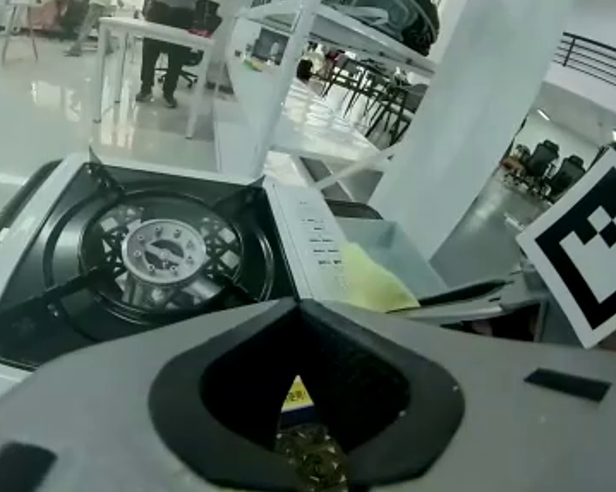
Operator: is the spot at pixel 398,307 behind the spot at pixel 196,158 depth-wise
True or false?
Robot: False.
Operator: What's the z-distance of the spot at pixel 122,252 from the camera?
Robot: Around 6.9 in.
Operator: Estimate the depth separation of the spot at pixel 122,107 relative to the spot at pixel 431,131.
Robot: Around 39.9 in.
Operator: What distance separates the spot at pixel 332,336 from the camera?
Robot: Around 3.6 in.
Operator: what is distance of the spot at pixel 179,304 to the camera
Robot: Around 6.9 in.
